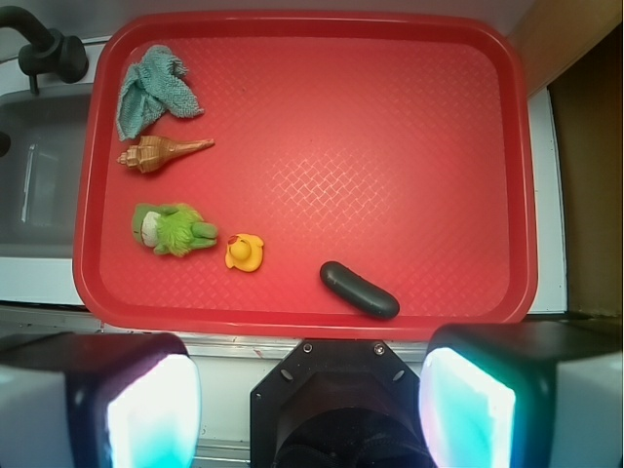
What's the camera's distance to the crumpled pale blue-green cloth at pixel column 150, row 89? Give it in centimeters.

Approximately 28.6 cm.

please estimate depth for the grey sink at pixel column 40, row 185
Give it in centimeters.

Approximately 30.2 cm.

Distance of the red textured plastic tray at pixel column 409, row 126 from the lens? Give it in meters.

Approximately 0.291 m.

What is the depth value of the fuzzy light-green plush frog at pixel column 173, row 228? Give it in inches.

Approximately 10.3 in.

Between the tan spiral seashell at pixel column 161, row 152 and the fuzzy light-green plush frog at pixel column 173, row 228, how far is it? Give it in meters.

Approximately 0.074 m.

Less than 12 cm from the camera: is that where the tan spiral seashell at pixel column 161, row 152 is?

No.

